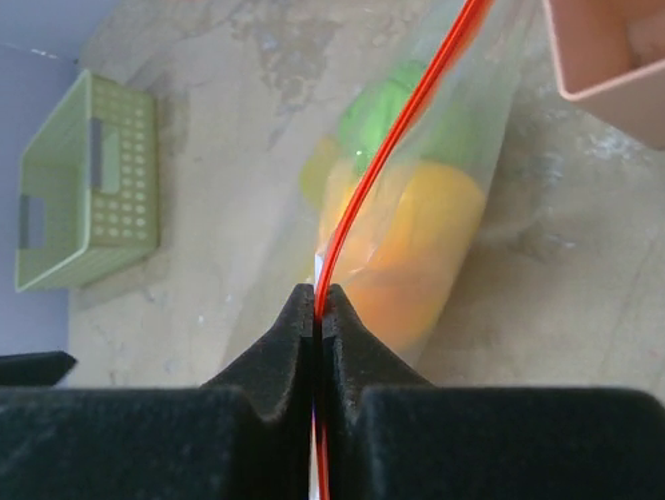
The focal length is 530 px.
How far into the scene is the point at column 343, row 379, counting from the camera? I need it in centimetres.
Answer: 8.1
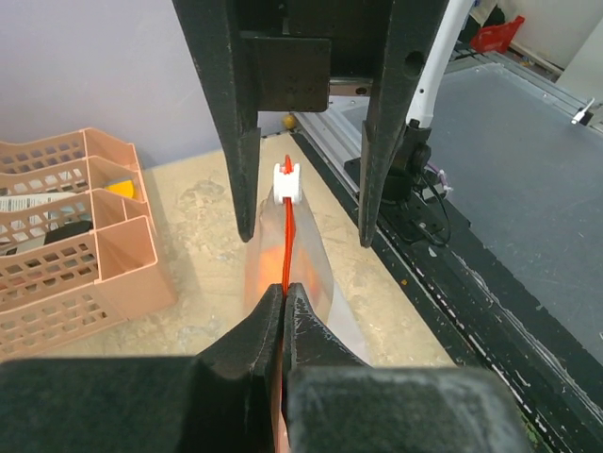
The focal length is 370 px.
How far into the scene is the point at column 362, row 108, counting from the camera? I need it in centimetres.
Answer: 77.8
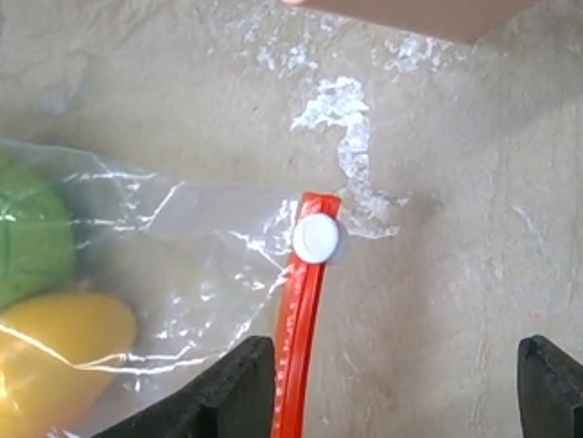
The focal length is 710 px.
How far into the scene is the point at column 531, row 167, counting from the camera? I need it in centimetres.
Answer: 21.4
